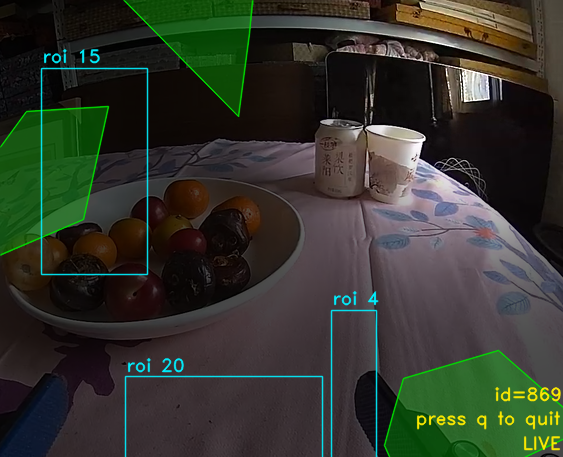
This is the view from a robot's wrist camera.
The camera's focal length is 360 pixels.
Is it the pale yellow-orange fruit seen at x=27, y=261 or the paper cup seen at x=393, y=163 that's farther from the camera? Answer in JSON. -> {"result": "paper cup"}
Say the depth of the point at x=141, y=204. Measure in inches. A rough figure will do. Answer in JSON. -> {"result_in": 13}
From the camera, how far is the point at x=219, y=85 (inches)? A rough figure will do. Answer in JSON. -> {"result_in": 45}
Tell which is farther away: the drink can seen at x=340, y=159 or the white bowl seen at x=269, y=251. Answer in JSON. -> {"result": "drink can"}
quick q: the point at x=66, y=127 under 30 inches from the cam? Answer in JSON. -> {"result": false}
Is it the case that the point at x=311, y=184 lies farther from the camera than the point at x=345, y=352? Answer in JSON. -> {"result": true}
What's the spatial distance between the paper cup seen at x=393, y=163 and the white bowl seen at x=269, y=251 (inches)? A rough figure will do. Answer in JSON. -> {"result_in": 8}
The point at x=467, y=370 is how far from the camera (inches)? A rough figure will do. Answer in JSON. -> {"result_in": 8}
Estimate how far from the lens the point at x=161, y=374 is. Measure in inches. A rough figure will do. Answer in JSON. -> {"result_in": 8}
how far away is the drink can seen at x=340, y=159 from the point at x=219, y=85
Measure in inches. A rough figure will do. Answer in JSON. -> {"result_in": 34}
